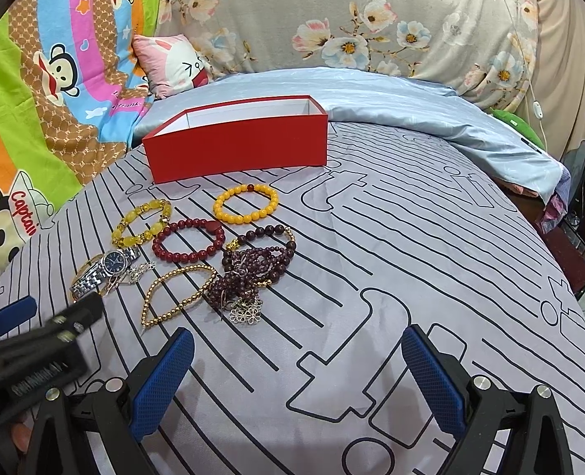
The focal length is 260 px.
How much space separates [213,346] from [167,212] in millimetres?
159

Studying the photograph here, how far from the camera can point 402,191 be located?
25.8 cm

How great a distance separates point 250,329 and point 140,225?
176 mm

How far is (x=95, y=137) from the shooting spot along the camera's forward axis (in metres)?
0.43

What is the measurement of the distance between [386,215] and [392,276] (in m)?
0.07

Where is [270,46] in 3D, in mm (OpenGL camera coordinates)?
(-108, 913, -973)

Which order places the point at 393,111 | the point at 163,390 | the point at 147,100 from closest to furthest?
1. the point at 163,390
2. the point at 393,111
3. the point at 147,100

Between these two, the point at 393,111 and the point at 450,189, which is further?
the point at 393,111

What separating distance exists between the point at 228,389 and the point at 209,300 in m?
0.06

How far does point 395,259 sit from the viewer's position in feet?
0.60

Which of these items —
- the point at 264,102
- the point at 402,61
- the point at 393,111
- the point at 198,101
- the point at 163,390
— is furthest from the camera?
the point at 402,61

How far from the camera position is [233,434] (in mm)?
94

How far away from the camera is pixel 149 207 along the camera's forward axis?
256 millimetres

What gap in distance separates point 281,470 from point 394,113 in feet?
1.85

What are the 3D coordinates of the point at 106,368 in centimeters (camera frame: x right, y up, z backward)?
(-12.0, -8.0, -11.5)

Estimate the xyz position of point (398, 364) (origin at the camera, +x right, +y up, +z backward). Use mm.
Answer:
(58, -69, -120)

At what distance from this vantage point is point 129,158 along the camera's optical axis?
40.7 centimetres

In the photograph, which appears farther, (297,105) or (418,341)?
(297,105)

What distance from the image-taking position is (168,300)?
0.528ft

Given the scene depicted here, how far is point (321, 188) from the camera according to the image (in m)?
0.27

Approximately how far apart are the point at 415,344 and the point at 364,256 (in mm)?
99

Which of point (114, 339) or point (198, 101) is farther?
point (198, 101)

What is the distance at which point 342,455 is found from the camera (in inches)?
3.33
